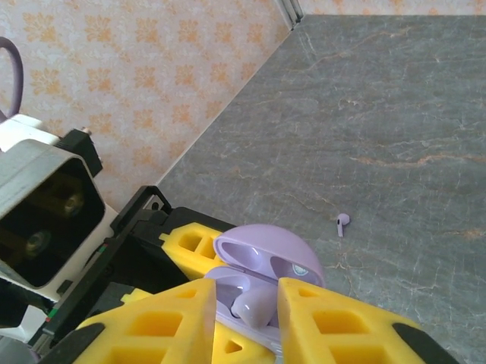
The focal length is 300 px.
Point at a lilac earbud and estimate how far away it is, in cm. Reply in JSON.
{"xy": [255, 306], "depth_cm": 11.0}
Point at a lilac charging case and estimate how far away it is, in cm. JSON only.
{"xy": [260, 253], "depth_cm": 11.8}
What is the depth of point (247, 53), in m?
0.78
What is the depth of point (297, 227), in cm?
44.6
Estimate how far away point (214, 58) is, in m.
0.73
